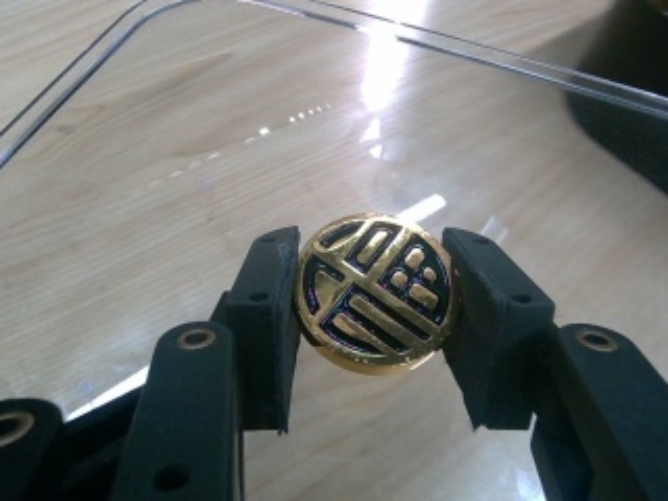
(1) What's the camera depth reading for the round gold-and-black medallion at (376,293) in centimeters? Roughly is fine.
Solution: about 9 cm
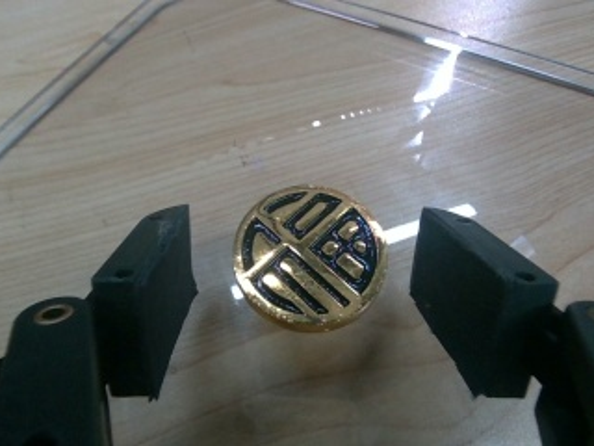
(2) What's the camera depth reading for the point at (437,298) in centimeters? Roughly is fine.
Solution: about 9 cm
